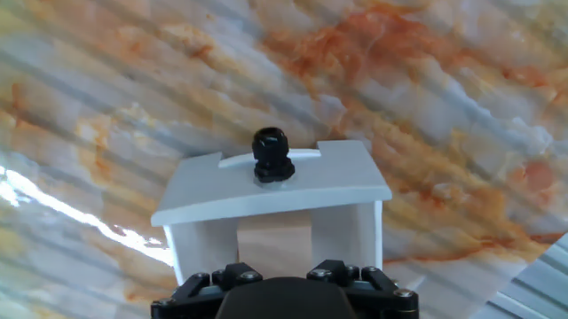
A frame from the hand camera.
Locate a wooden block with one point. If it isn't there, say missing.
(272,238)
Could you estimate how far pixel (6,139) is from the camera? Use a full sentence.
Pixel (6,139) sits 34.6 cm from the camera.
